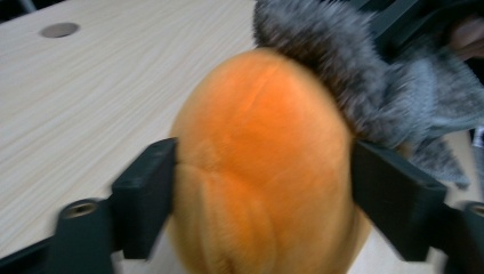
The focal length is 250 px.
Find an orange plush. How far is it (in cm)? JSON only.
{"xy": [267, 218], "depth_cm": 7.9}
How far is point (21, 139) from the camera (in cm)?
21.6
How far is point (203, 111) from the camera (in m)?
0.090
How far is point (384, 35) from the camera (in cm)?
10.7
